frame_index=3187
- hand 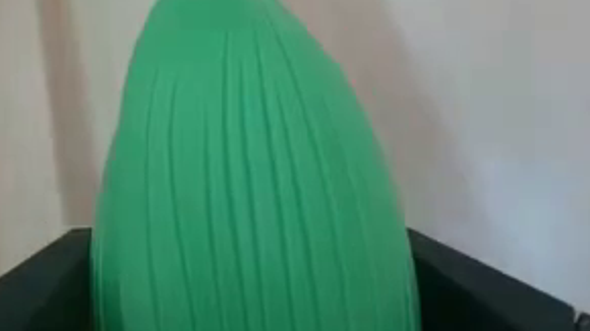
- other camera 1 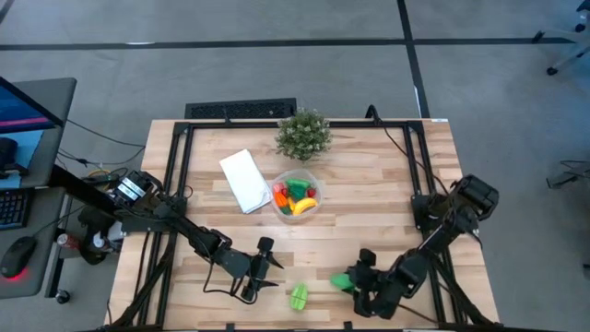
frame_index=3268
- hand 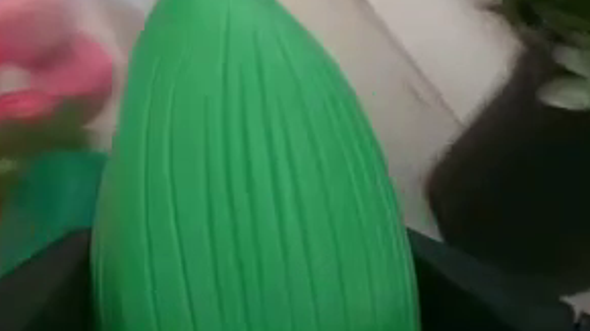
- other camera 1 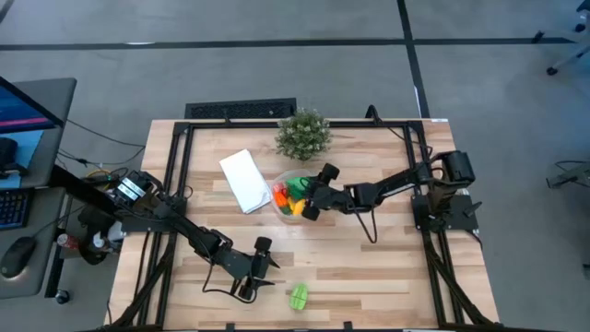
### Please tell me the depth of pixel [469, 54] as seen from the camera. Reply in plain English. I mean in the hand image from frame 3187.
The picture puts pixel [469, 54] at a depth of 15.2 cm.

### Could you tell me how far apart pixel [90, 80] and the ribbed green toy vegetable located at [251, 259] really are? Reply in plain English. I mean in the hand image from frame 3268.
The 3D distance between pixel [90, 80] and the ribbed green toy vegetable located at [251, 259] comes to 10.8 cm.

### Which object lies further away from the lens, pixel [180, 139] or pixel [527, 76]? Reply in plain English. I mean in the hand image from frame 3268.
Comparing pixel [527, 76] and pixel [180, 139], the more distant object is pixel [527, 76].

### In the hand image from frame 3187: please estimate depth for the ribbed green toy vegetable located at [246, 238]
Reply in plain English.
From the lens, the ribbed green toy vegetable located at [246, 238] is about 8.0 cm away.

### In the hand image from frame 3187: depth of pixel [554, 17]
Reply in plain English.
The z-distance from the camera to pixel [554, 17] is 15.5 cm.

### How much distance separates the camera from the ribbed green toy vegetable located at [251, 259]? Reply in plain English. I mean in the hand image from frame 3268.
The distance from the camera to the ribbed green toy vegetable located at [251, 259] is 7.8 cm.

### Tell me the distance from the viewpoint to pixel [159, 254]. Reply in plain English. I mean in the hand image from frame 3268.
In camera coordinates, pixel [159, 254] has a depth of 7.8 cm.

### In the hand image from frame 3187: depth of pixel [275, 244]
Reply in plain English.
From the lens, pixel [275, 244] is about 8.0 cm away.

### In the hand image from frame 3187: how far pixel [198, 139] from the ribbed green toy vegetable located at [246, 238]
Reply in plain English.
The Euclidean distance from pixel [198, 139] to the ribbed green toy vegetable located at [246, 238] measures 1.4 cm.

